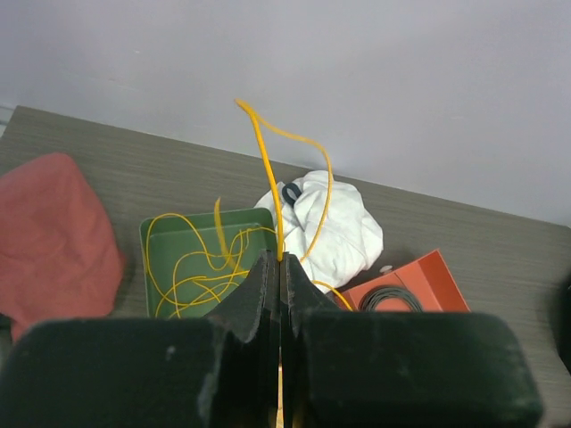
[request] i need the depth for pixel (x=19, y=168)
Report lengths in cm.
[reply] 40.7
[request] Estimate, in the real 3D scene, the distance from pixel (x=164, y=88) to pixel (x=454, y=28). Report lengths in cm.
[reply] 36.1
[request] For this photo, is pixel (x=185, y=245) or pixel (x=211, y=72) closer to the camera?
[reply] pixel (x=211, y=72)
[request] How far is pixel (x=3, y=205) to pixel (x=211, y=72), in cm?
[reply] 27.4
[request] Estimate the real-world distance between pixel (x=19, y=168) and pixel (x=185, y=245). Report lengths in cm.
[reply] 22.2
